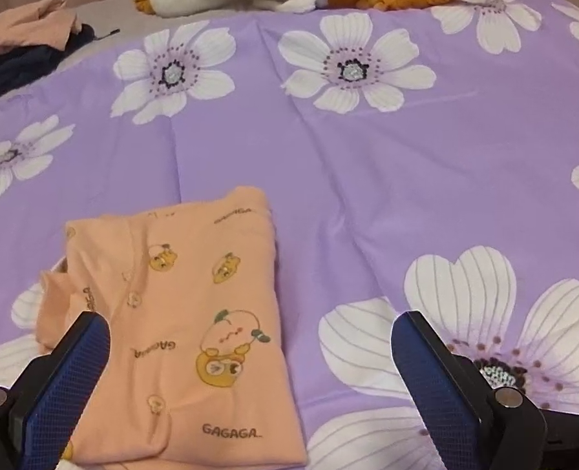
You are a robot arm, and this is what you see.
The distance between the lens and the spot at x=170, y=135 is 50.0 cm.
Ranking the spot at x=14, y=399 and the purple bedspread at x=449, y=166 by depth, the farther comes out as the purple bedspread at x=449, y=166.
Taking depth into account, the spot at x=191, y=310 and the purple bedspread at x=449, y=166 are 28.0 cm apart.
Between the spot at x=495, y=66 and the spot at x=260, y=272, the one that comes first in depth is the spot at x=260, y=272.
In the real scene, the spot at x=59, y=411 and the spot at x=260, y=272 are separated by 20.0 cm, point to point.
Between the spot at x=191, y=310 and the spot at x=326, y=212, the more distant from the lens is the spot at x=326, y=212.
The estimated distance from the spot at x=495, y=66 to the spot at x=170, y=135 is 49.2 cm.
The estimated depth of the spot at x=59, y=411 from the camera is 7.3 cm.
